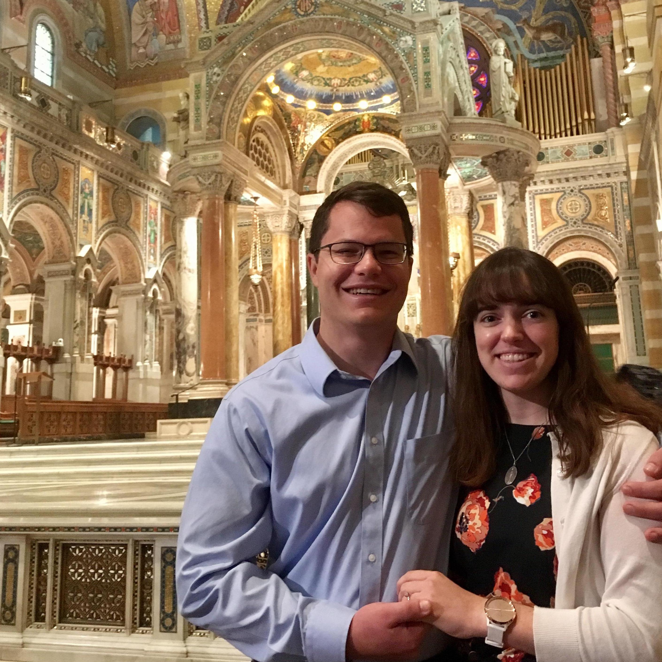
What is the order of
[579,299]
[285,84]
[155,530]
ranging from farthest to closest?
[579,299]
[285,84]
[155,530]

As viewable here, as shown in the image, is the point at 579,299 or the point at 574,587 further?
the point at 579,299

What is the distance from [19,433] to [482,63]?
17.2 meters

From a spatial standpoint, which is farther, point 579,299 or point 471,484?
point 579,299

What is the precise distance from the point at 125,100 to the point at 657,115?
17.8m

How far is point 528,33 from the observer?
21.7 meters

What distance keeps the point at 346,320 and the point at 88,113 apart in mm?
18755

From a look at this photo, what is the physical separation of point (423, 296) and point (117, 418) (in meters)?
8.58

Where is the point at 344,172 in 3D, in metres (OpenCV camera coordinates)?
(0.40, -4.77, 19.50)

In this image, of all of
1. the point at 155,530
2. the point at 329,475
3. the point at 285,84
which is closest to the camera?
the point at 329,475

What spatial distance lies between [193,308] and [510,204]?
6.62m

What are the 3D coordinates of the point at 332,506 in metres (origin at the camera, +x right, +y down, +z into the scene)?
(0.00, 0.44, 1.63)

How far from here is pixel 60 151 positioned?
17.2m

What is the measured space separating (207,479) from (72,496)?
4.28 meters

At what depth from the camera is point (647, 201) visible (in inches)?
627

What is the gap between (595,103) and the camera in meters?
20.7

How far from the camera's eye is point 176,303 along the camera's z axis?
1360 cm

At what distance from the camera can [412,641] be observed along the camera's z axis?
4.72 feet

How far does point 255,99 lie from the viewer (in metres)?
13.2

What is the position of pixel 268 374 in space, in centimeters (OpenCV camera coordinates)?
(-17, 12, 174)

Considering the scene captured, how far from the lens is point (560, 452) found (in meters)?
1.53

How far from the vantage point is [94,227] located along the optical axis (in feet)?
60.2

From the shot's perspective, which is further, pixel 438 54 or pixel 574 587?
pixel 438 54
